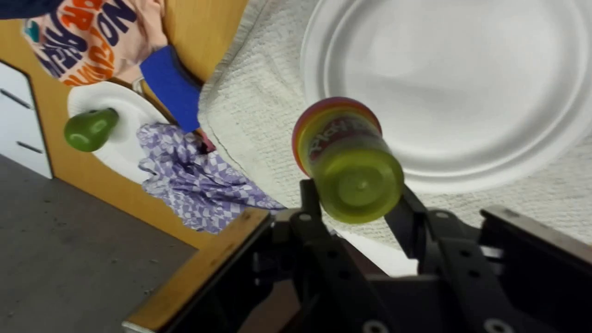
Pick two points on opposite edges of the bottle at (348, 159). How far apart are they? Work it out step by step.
Actual span ≈ 3.4 cm
Endpoints: (314, 180), (383, 139)
Span in pixels = √((383 - 314)² + (180 - 139)²) = 80 px
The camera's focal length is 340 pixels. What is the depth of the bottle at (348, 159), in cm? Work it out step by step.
Distance = focal length × actual span / span in pixels = 340 × 3.4 / 80 = 14.4 cm
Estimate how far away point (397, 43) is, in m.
0.208
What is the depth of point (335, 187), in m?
0.139
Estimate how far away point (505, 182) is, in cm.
23.3
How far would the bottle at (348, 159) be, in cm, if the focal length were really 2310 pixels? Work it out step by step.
Distance = focal length × actual span / span in pixels = 2310 × 3.4 / 80 = 98.2 cm
